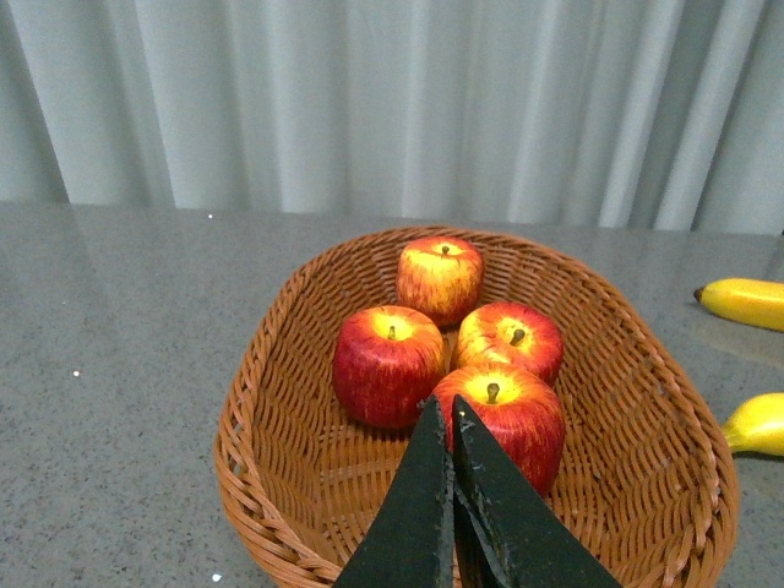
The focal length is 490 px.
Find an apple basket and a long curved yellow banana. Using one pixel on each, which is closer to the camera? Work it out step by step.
Apple basket: at (646, 484), depth ≈ 23.5 cm
Long curved yellow banana: at (747, 300), depth ≈ 42.5 cm
Compare the depths: 23.5 < 42.5
Closer to the camera: apple basket
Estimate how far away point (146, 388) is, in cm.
34.5
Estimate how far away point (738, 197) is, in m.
0.625
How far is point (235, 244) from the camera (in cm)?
56.9
